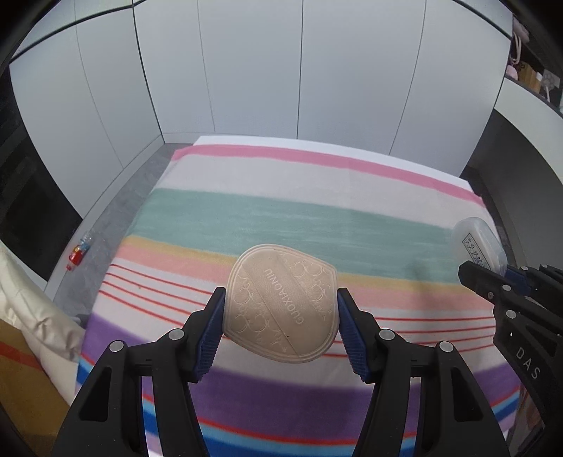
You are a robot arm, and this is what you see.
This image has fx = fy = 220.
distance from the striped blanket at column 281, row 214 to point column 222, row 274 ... 9.3 cm.
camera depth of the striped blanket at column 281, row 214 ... 24.2 cm.
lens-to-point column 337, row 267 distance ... 20.5 cm.
